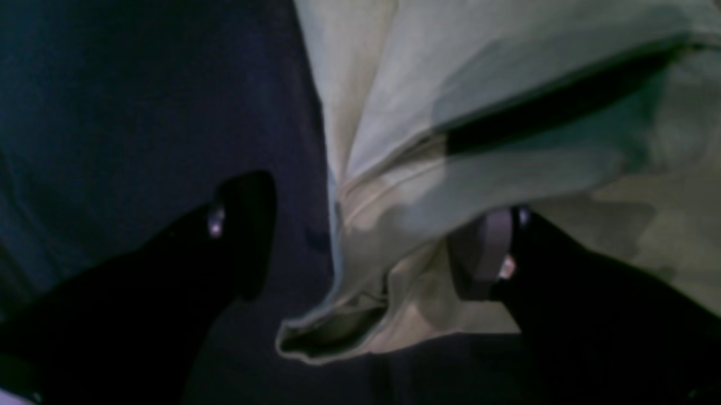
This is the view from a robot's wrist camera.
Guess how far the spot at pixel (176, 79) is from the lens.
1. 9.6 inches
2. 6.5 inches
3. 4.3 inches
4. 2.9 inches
2
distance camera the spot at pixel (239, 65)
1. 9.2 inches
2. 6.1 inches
2
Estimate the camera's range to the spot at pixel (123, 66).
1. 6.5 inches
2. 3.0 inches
1
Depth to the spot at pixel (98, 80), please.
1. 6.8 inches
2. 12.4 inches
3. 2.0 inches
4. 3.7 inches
1
